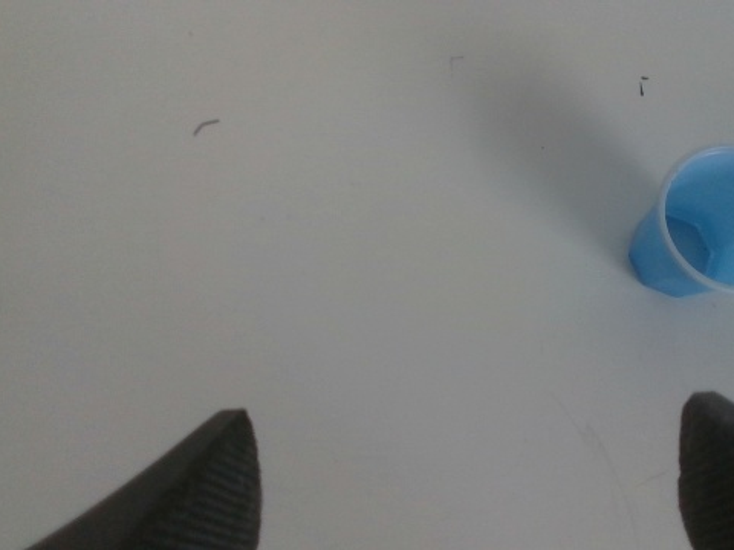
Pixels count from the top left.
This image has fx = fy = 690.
Query: What's the along-axis gap between the gripper tips and the cup at (x=722, y=225)? In cm, please. Just the number.
Result: 25.4
Query: Estimate the left/right move needed to align the gripper with the cup at (x=722, y=225). In cm, please. Just the number. Use signs: + is right.
Result: +14.2
